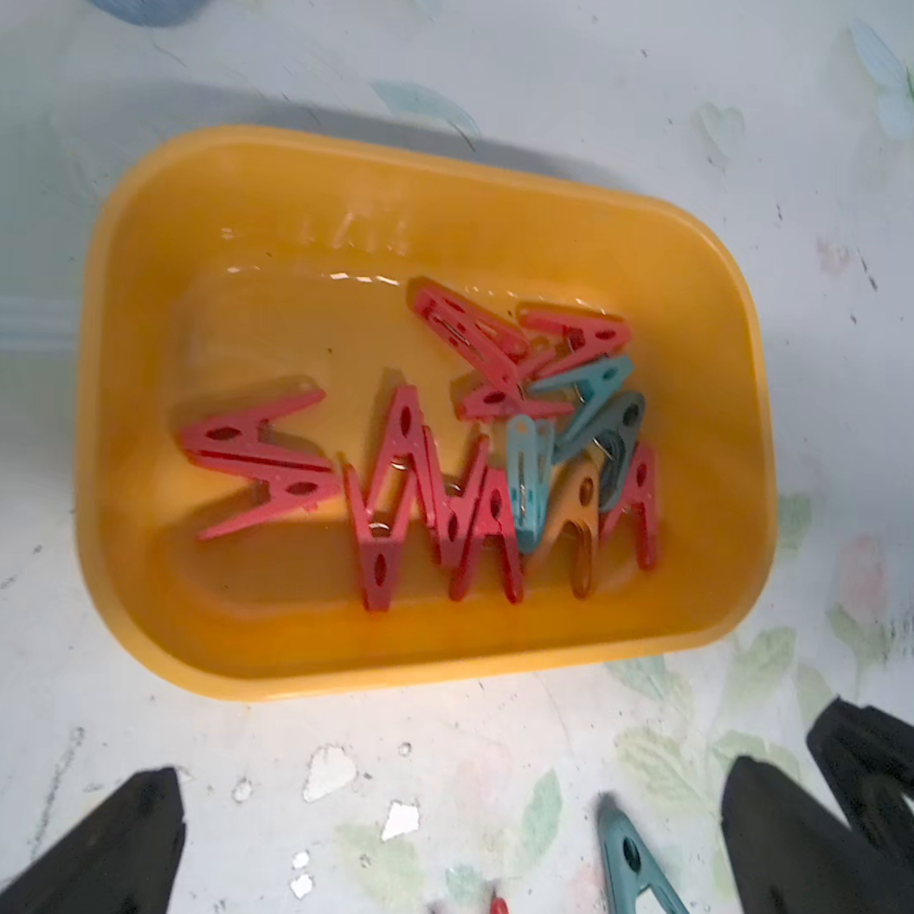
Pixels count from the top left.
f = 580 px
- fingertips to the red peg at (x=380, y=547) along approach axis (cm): 12.9
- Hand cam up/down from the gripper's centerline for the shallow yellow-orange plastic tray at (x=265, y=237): up
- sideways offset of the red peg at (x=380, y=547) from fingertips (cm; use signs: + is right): -2.9
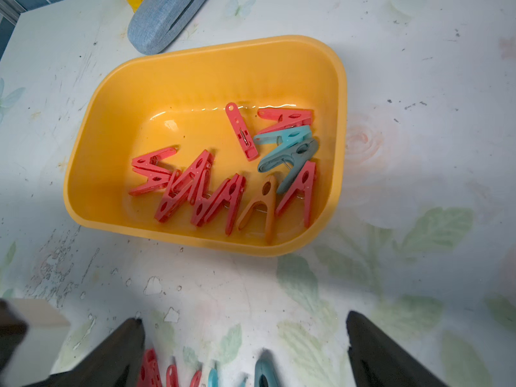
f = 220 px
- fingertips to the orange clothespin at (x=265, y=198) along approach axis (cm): 12.0
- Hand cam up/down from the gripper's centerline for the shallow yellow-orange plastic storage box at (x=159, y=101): up
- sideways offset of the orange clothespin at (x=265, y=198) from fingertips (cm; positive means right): 2.3
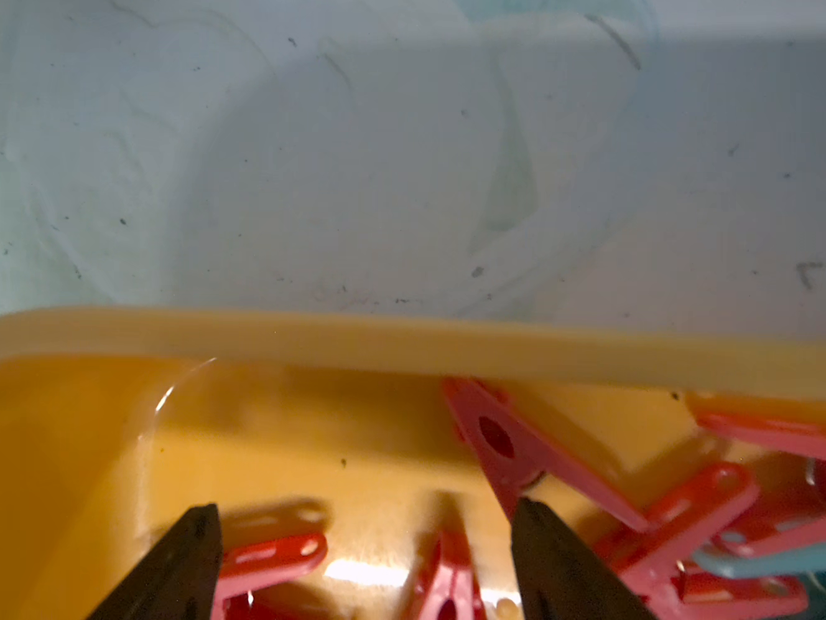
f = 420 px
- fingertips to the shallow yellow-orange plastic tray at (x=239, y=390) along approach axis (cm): 2.9
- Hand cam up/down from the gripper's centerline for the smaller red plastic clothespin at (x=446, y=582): down
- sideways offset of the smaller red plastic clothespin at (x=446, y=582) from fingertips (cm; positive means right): 2.1
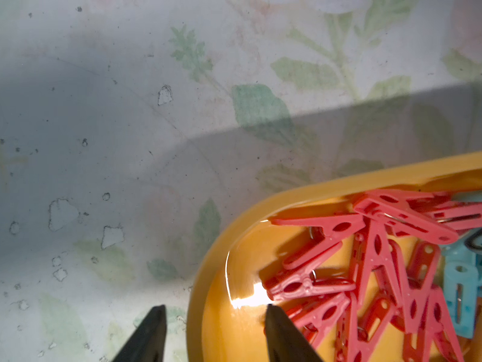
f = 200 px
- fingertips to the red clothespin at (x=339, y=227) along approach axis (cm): 3.8
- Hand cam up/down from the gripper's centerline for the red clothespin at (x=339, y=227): up
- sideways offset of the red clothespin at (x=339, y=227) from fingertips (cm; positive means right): 7.5
